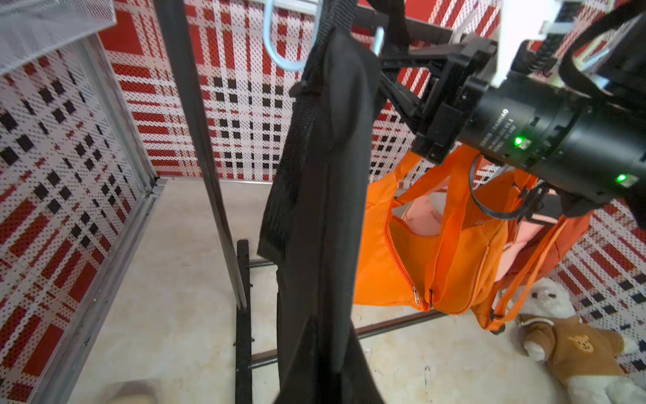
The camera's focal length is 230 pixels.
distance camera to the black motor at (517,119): 15.7 cm
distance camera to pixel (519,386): 48.1 cm
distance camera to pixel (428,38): 48.7 cm
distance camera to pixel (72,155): 43.1 cm
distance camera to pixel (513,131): 16.0 cm
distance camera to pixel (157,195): 62.6 cm
